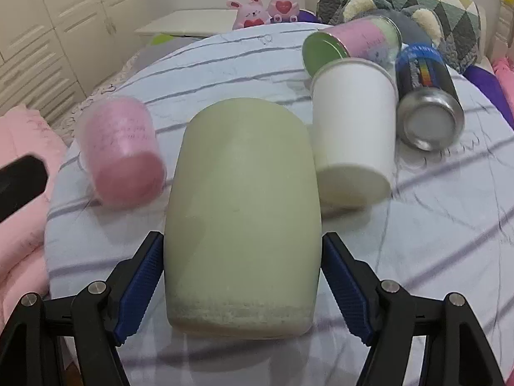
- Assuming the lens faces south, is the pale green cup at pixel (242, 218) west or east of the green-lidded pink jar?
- East
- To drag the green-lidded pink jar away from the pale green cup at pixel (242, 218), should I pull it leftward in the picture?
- No
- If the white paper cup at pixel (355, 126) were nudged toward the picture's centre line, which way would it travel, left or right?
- Left
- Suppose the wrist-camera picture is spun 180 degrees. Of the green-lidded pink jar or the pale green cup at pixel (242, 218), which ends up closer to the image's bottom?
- The green-lidded pink jar
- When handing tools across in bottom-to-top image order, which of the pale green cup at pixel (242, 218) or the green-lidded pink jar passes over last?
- The green-lidded pink jar
